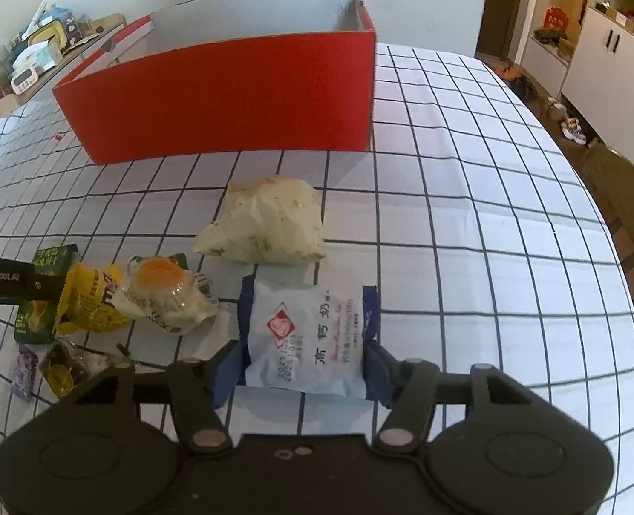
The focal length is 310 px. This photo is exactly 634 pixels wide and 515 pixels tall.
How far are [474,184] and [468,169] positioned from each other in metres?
0.018

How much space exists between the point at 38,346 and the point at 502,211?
37.5 centimetres

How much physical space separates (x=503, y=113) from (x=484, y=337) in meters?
0.280

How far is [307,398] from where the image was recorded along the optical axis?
15.3 cm

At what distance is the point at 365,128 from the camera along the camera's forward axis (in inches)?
9.01

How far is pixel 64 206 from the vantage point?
0.242 m

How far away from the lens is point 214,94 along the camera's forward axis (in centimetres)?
20.3

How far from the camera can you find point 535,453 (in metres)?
0.042

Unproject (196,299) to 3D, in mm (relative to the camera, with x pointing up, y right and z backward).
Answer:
(-22, -64, -160)

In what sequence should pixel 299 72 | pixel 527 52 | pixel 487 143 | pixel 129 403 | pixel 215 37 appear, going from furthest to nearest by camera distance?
pixel 527 52 > pixel 215 37 > pixel 487 143 > pixel 299 72 > pixel 129 403

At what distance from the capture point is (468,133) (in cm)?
27.1

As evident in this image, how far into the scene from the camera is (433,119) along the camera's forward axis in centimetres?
28.1

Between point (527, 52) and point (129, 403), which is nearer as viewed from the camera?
point (129, 403)

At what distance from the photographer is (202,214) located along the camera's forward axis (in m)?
0.222

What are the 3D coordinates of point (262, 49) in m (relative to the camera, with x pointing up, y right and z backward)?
(0.134, -0.033, -0.169)

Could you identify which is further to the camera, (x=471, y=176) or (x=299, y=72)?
(x=471, y=176)

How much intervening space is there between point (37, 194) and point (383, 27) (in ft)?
3.623

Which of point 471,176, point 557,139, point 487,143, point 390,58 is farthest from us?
point 557,139

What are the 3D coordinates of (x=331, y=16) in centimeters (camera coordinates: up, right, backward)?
(29.3, 2.1, -30.4)

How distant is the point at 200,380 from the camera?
84 millimetres

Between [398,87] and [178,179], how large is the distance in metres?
0.256

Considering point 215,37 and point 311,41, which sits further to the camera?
point 215,37

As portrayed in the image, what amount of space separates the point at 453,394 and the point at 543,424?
31 mm
